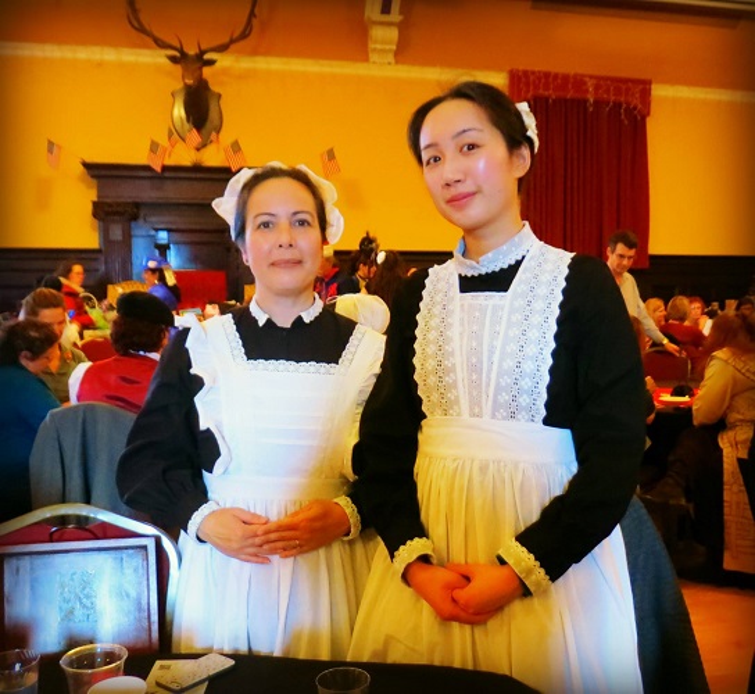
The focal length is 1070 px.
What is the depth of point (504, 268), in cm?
175.2
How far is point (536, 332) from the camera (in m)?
1.694
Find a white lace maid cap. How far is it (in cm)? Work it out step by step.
Position in the image: (319, 182)
Opposite edges: (213, 200), (339, 210)
Size in the image = √((339 − 213)² + (210 − 200)²) = 126 px
True size ≈ 24.0 cm
Distance = focal length × true size ÷ size in the image = 1070 × 24.0 ÷ 126 = 203.8 cm
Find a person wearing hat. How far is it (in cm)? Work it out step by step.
Position in the image: (263, 442)
Opposite edges: (250, 650), (275, 163)
Size in the image = √((275 − 250)² + (650 − 163)²) = 488 px
True size ≈ 87.4 cm
Distance = focal length × true size ÷ size in the image = 1070 × 87.4 ÷ 488 = 191.6 cm
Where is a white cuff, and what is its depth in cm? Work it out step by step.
Position in the image: (525, 566)
Opposite edges: (505, 544), (546, 589)
Size in the image = √((546 − 505)² + (589 − 544)²) = 61 px
True size ≈ 9.1 cm
Distance = focal length × true size ÷ size in the image = 1070 × 9.1 ÷ 61 = 159.6 cm
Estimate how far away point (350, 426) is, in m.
1.936
